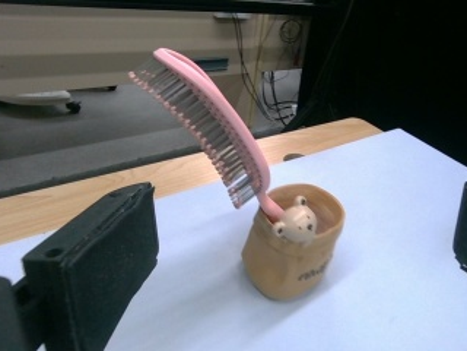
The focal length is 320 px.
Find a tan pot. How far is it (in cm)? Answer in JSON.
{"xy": [286, 265], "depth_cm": 25.8}
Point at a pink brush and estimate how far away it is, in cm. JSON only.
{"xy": [170, 76], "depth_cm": 17.5}
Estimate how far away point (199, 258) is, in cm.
31.0
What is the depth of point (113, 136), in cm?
155.2
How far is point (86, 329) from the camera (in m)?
0.061
